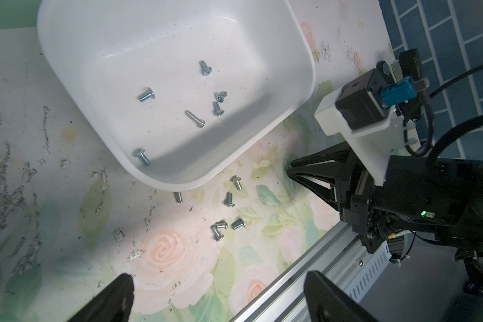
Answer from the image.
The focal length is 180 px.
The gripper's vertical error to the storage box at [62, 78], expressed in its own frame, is 8.6 cm up.
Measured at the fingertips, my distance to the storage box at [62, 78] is 14.8 cm.
